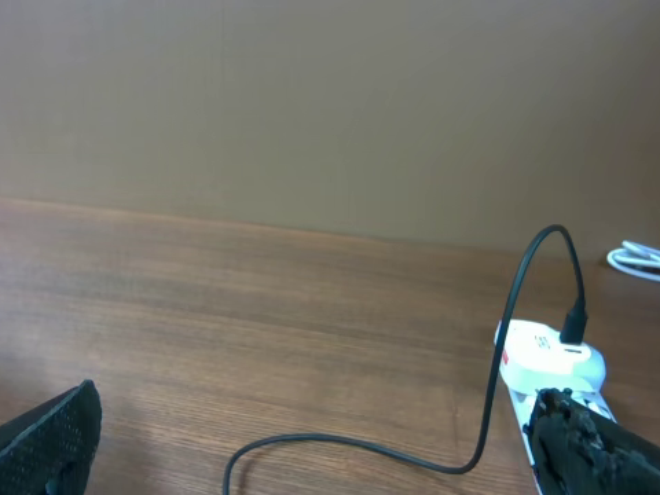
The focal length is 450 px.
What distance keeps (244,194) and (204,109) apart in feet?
0.421

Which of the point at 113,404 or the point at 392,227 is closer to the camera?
the point at 113,404

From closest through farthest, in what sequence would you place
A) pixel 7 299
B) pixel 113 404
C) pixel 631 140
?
pixel 113 404
pixel 7 299
pixel 631 140

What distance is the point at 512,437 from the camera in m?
0.333

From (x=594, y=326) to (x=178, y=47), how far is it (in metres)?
0.595

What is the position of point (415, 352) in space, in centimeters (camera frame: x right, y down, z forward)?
(7.9, 9.7, 41.6)

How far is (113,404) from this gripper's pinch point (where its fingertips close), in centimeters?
29.5

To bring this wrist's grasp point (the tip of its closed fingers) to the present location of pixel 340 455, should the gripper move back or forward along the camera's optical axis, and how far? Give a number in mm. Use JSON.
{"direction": "forward", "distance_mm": 212}

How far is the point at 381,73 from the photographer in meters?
0.557

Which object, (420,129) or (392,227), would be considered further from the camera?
(392,227)

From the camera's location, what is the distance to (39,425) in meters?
0.073

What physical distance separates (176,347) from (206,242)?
8.81 inches

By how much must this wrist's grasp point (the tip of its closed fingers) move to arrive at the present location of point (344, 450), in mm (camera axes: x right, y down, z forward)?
(13, 107, 215)

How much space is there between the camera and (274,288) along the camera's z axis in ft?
1.641

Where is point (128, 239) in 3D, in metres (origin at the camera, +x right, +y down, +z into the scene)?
(-0.268, -0.010, 0.583)

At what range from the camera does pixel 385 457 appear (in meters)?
0.309

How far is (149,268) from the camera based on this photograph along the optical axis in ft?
1.702

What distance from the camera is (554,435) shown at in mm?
87

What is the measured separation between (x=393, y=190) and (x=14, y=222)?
1.756 feet

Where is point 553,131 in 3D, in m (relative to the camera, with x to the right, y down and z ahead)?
(0.281, -0.146, 0.567)

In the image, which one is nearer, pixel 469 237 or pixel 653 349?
pixel 653 349

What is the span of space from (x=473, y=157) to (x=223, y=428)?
45.4cm

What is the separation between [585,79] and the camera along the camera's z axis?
538 millimetres

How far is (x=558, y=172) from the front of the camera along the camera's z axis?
23.16 inches

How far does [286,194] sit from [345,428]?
38.1 cm

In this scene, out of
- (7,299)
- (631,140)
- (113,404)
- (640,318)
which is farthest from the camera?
(631,140)

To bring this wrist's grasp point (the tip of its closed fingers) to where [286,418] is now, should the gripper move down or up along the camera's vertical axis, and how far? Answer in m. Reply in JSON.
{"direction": "down", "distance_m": 0.093}
